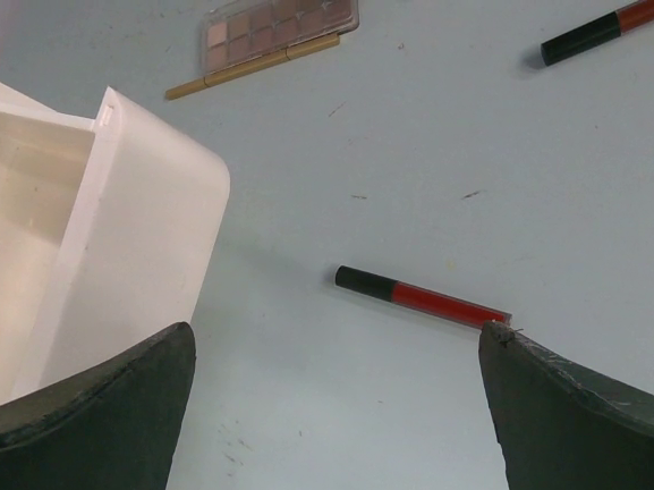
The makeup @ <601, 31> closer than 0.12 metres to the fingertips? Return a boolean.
False
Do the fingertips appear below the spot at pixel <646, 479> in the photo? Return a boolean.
False
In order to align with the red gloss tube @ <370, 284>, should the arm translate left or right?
Right
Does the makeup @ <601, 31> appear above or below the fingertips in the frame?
Above
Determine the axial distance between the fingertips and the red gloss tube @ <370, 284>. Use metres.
0.098 metres
